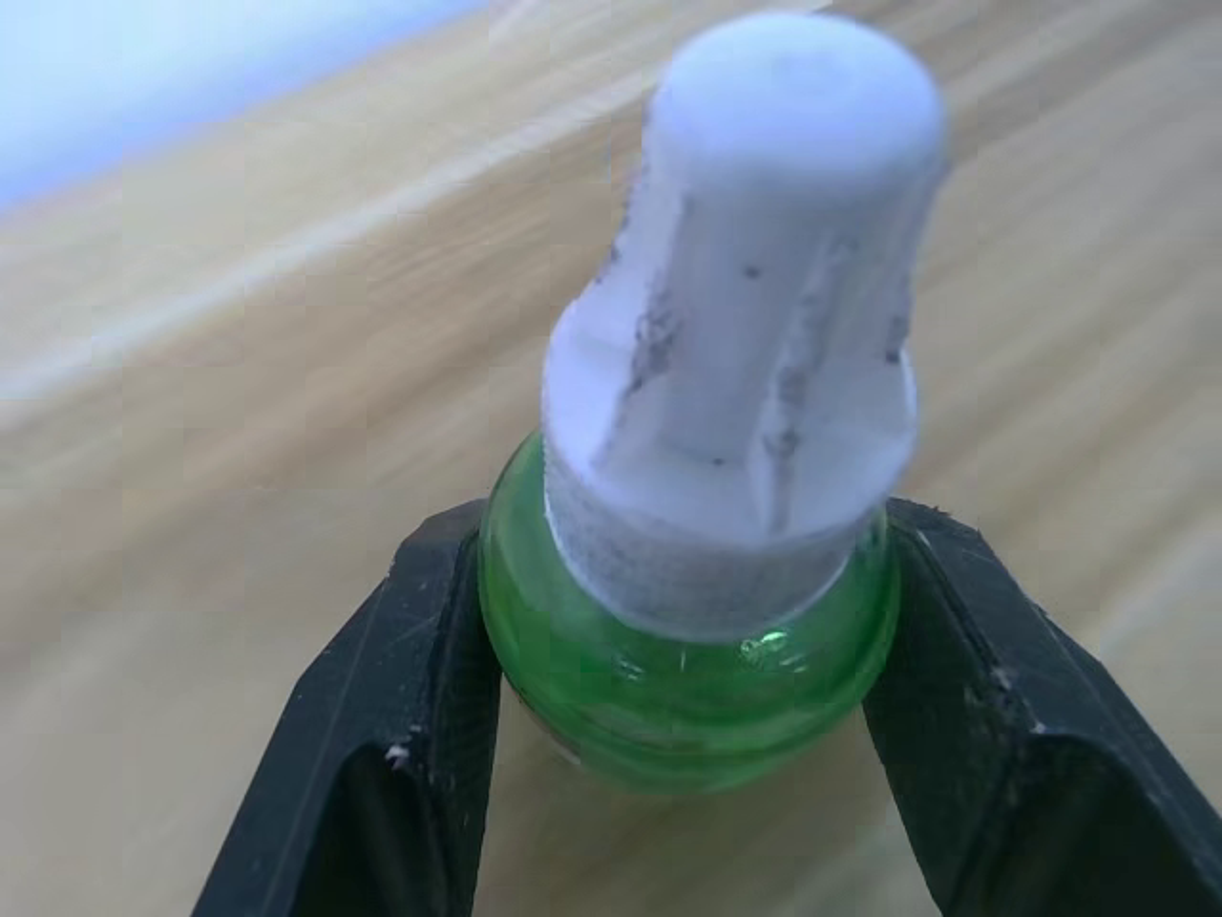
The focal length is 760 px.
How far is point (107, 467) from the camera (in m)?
0.128
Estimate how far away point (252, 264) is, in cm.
15.0
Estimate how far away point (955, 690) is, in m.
0.065
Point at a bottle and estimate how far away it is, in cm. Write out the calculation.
Pixel: (690, 577)
Endpoints: (545, 382), (915, 422)
Span in pixels = sqrt((915 - 545)**2 + (422 - 382)**2) = 372 px
True span ~ 2.8 cm
Distance = focal length * true span / span in pixels = 760 * 2.8 / 372 = 5.7 cm
